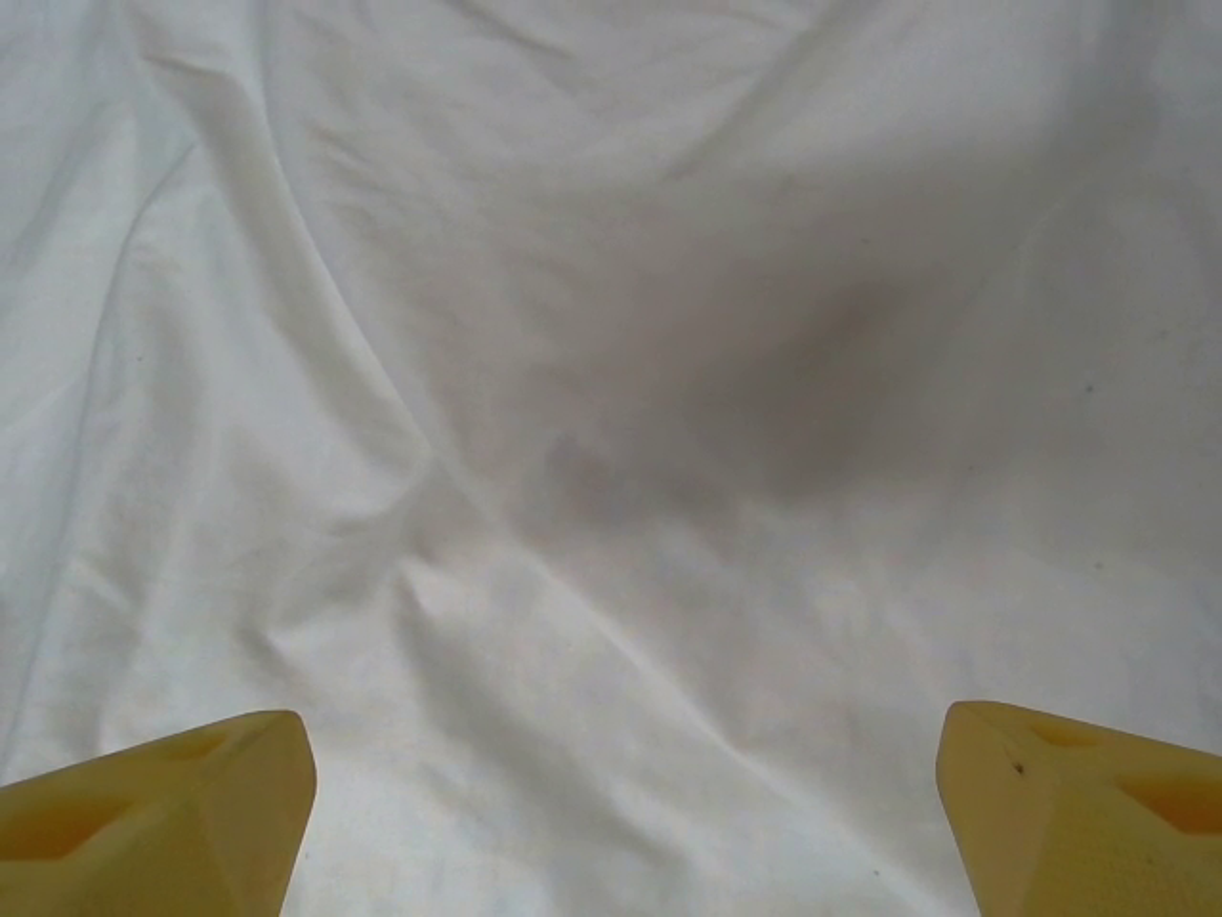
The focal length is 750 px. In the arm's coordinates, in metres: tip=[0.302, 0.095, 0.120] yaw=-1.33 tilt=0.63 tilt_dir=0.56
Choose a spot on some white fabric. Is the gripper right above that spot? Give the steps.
White fabric: pixel (608, 405)
Where the gripper would land: (711, 655)
Error right in the image ≈ -0.026 m
Error up in the image ≈ 0.068 m
Image right, in the arm's axes = (cos(yaw), sin(yaw)) = (cos(-1.33), sin(-1.33)) = (0.238, -0.971)
Image up, in the arm's axes = (-sin(yaw), cos(yaw)) = (0.971, 0.238)
Move = error right * image right + error up * image up = -0.026 * (0.238, -0.971) + 0.068 * (0.971, 0.238) = (0.060, 0.041) m
Goal = tip + move = (0.302, 0.095) + (0.060, 0.041) = (0.362, 0.136) m
Length of the move = sqrt(0.060^2 + 0.041^2) = 0.073 m
Lined up (within 0.02 m)? 0.073 >= 0.02, so no
